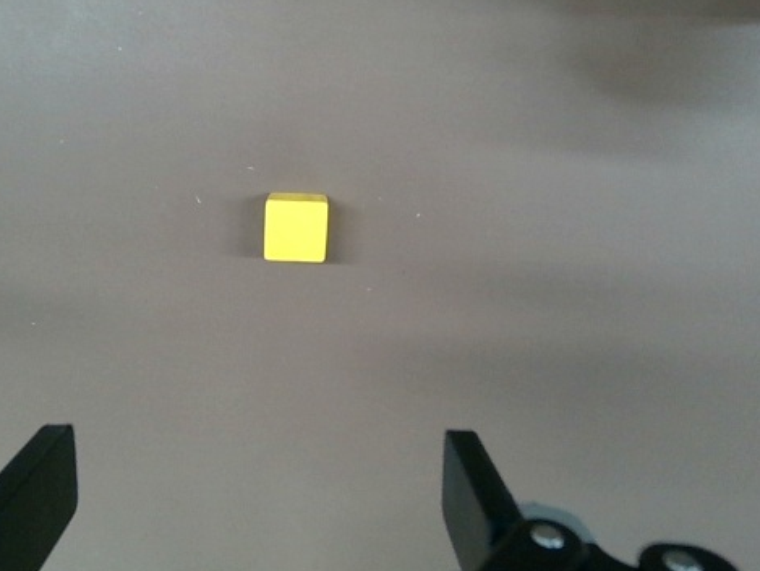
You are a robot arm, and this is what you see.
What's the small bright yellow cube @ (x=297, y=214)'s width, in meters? 0.049 meters, roughly.
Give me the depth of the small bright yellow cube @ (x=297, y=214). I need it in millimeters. 496 millimeters, roughly.
